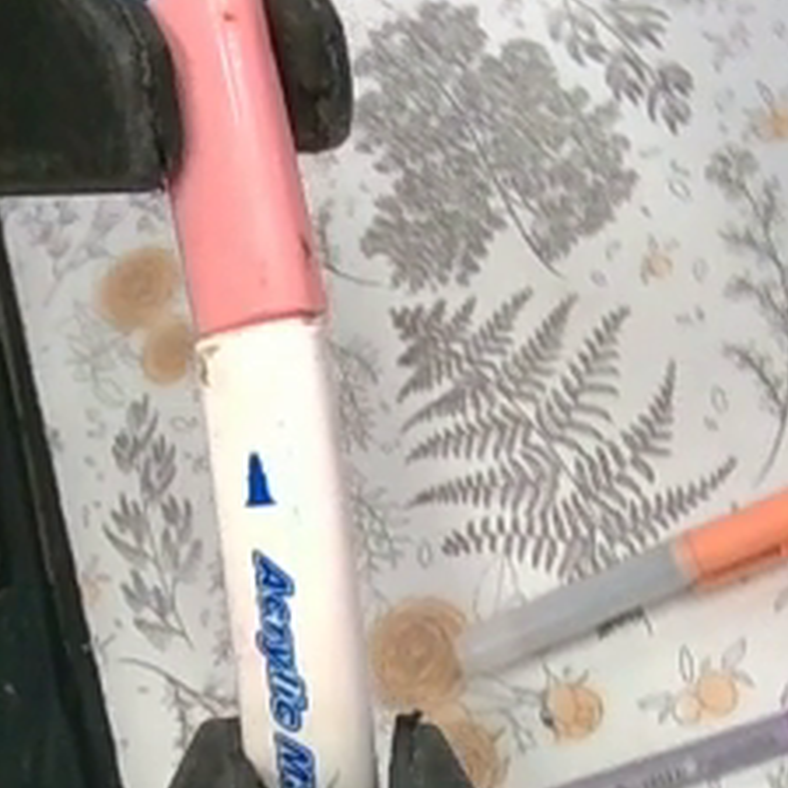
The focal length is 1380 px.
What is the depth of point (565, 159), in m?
0.510
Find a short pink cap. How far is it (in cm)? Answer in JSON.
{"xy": [239, 204], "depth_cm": 12.7}
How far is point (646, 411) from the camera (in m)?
0.456
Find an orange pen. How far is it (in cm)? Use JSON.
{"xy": [768, 530], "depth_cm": 40.4}
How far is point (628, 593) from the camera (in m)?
0.417
